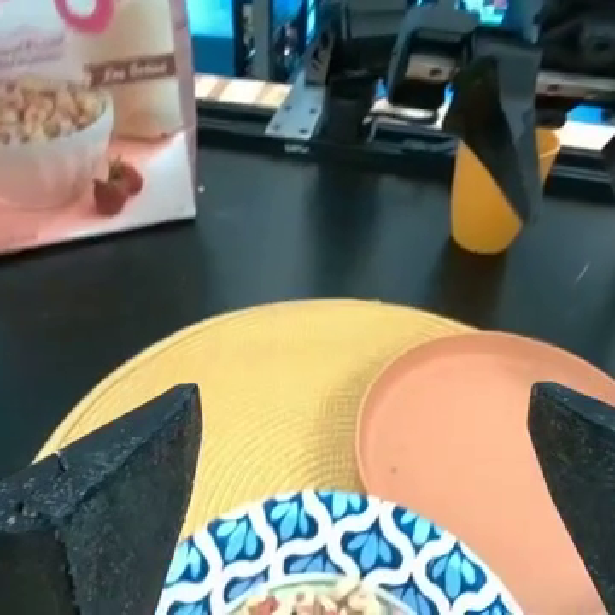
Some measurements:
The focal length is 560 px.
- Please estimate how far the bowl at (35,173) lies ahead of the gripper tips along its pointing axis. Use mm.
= 347
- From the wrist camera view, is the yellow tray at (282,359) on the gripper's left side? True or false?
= True
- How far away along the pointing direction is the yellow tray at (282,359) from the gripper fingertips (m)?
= 0.258
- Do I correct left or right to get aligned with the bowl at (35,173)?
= left
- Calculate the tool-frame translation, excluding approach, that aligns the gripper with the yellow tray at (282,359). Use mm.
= left by 35, down by 108
